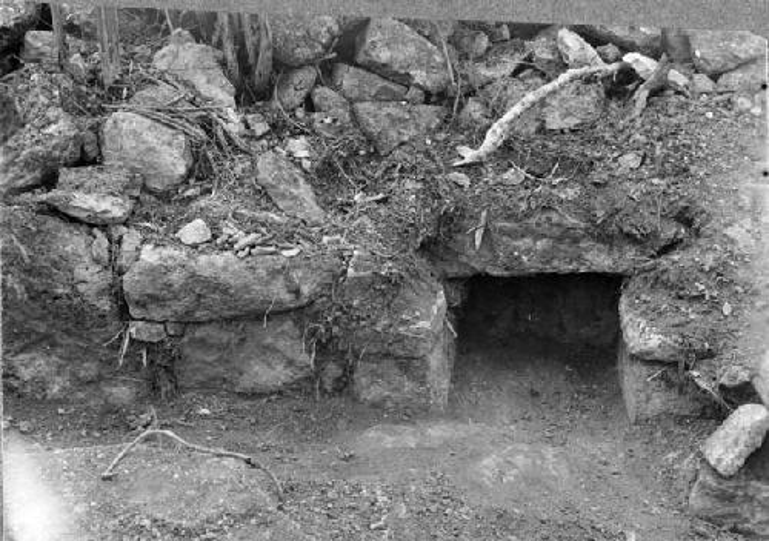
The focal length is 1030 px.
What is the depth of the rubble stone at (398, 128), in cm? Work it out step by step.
Endpoints: (352, 112), (445, 112)
True size ~ 40.0 cm
Apparent size = 445 - 352 = 93 px
Depth = focal length * true size / apparent size = 1030 * 40.0 / 93 = 443.0 cm
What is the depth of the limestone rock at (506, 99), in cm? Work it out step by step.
Endpoints: (485, 104), (542, 104)
True size ~ 24.9 cm
Apparent size = 542 - 485 = 57 px
Depth = focal length * true size / apparent size = 1030 * 24.9 / 57 = 449.9 cm
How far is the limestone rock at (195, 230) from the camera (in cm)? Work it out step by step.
Endpoints: (179, 241), (209, 226)
True size ~ 12.7 cm
Apparent size = sqrt((209 - 179)**2 + (241 - 226)**2) = 34 px
Depth = focal length * true size / apparent size = 1030 * 12.7 / 34 = 384.7 cm
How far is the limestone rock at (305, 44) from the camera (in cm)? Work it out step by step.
Endpoints: (271, 32), (340, 32)
True size ~ 29.5 cm
Apparent size = 340 - 271 = 69 px
Depth = focal length * true size / apparent size = 1030 * 29.5 / 69 = 440.4 cm
